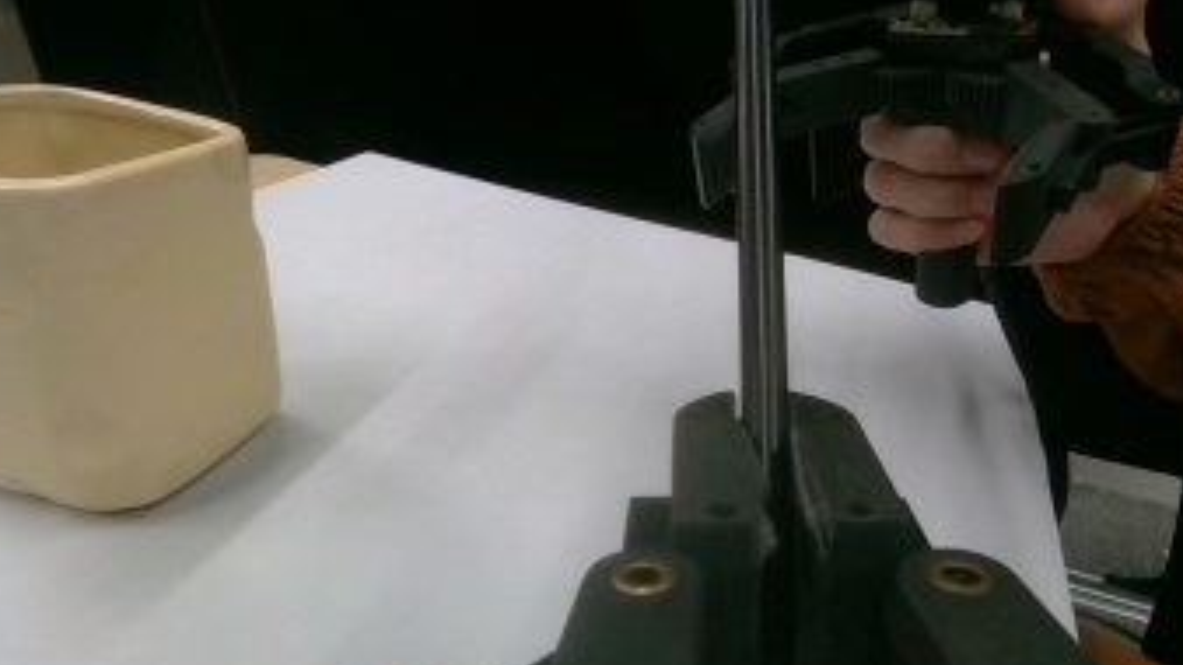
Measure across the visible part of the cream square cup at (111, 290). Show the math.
Physical size ≈ 13.4 cm
Opposite edges: (111, 509), (112, 96)
Size in the image = √((112 - 111)² + (509 - 96)²) = 413 px
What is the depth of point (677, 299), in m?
0.449
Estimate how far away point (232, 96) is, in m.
1.176
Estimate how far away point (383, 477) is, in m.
0.278
